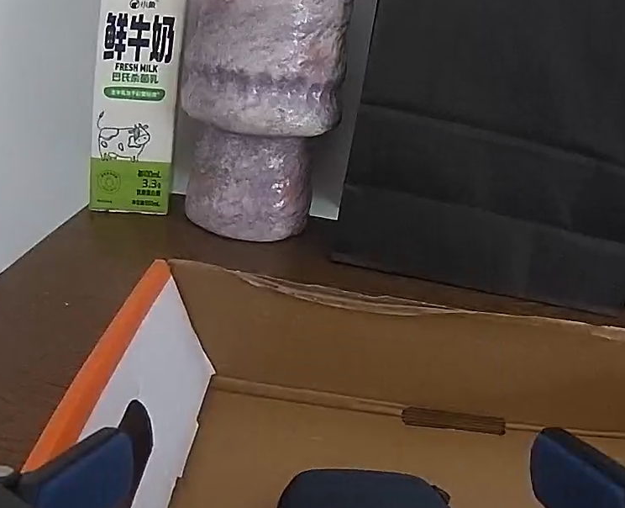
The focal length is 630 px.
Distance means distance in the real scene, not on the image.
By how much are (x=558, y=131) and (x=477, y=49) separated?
8.9 centimetres

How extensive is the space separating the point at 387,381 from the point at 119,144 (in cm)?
32.4

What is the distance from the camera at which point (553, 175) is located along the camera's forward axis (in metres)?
0.46

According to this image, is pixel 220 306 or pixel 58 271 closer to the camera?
pixel 220 306

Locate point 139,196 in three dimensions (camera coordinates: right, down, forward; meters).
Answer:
(-0.151, -0.051, 0.536)

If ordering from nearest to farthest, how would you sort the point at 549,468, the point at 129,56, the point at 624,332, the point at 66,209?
the point at 549,468, the point at 624,332, the point at 129,56, the point at 66,209

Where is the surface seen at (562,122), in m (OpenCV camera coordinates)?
(0.191, -0.102, 0.449)

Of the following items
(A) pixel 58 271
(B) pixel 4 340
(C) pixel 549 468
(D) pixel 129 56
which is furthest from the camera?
(D) pixel 129 56

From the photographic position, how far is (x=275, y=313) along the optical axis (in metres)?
0.31

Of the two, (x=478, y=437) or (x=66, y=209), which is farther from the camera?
(x=66, y=209)

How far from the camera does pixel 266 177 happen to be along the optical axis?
19.87 inches

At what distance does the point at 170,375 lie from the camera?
277mm

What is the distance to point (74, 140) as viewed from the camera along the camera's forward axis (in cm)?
62.2

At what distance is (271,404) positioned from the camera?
32.2 centimetres

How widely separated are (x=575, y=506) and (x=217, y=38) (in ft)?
1.38

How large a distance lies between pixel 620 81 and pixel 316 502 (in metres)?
0.38

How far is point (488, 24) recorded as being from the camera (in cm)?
43.6

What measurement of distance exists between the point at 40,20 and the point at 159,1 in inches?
7.52

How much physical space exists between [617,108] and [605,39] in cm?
5.4

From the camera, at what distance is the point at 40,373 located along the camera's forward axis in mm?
320

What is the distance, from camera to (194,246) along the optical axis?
19.80 inches

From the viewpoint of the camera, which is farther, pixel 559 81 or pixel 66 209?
pixel 66 209

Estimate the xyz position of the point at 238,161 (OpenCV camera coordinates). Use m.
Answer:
(-0.060, -0.074, 0.498)
